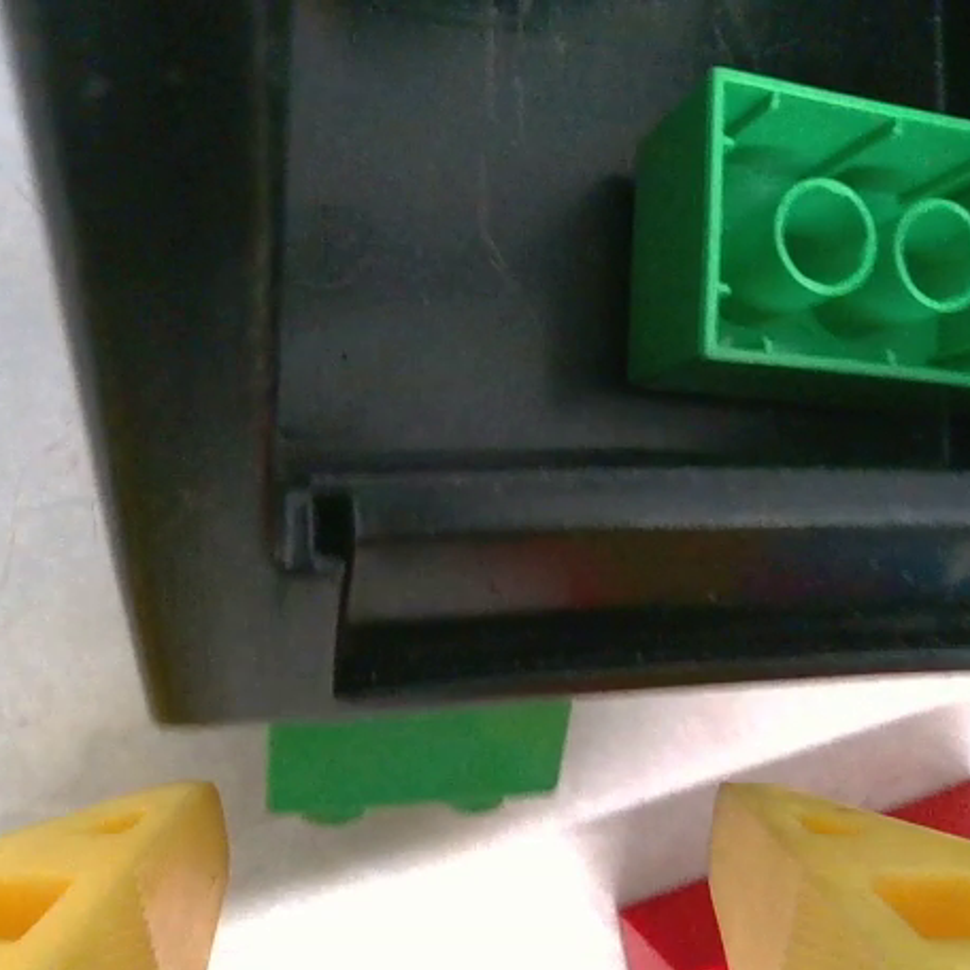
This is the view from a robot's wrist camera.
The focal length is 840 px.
- Do I correct left or right to get aligned with the red lego near (x=671, y=934)? Tell me briefly.
- Hmm, right.
- To center the green brick near (x=841, y=249) on the gripper's axis, what sideways and vertical motion is required? Tell me briefly.
- Shift it 4.5 cm to the right and 5.7 cm up.
- Please estimate how far the green brick near (x=841, y=249) lies ahead of the gripper tips along its pointing axis. Tell me briefly.
- Roughly 3.6 cm.
- how far away is the red lego near (x=671, y=934) from the camera in this shot
Tell me briefly.
- The depth is 10.7 cm.
